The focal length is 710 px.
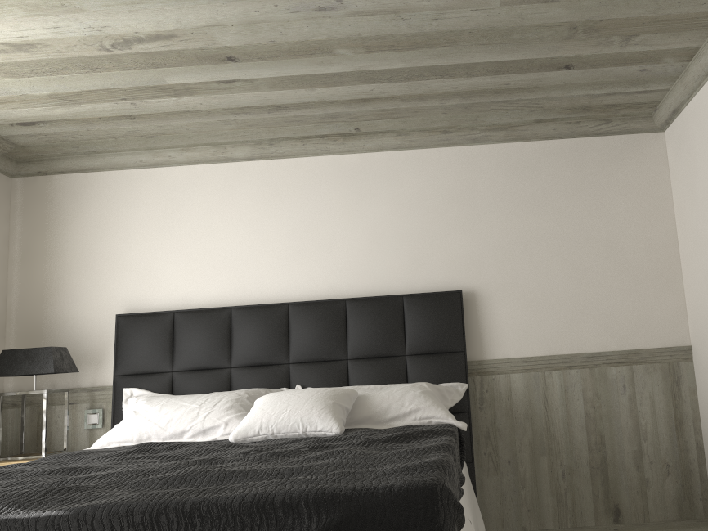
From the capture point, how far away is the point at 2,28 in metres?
3.54

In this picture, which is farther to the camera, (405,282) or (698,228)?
(405,282)

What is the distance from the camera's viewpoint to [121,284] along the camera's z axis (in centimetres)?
539

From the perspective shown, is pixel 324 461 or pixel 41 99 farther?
pixel 41 99

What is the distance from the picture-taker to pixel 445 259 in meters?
5.05

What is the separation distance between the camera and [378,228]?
515cm

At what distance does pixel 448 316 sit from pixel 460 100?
4.76 feet

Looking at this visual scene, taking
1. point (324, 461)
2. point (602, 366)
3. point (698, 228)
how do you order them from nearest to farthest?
point (324, 461), point (698, 228), point (602, 366)

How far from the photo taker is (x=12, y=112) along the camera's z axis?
4600mm

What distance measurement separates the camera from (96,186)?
5522 millimetres

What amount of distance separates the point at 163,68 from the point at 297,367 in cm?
210

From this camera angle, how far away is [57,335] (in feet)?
17.7

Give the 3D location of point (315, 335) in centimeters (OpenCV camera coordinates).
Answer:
(-25, 48, 497)

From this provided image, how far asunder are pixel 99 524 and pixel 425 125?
3498mm

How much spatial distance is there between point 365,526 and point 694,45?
10.5 ft

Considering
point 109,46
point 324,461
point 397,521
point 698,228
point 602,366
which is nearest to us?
point 397,521

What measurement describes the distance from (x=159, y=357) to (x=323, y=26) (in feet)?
8.77

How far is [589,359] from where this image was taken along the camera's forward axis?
4781 mm

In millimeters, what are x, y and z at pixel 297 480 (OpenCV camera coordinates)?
(-171, 673, 2308)

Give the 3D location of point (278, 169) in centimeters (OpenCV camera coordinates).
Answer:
(-54, -70, 533)

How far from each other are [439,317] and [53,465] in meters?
2.40

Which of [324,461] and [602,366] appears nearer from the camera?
[324,461]

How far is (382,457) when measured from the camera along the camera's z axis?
8.99 ft
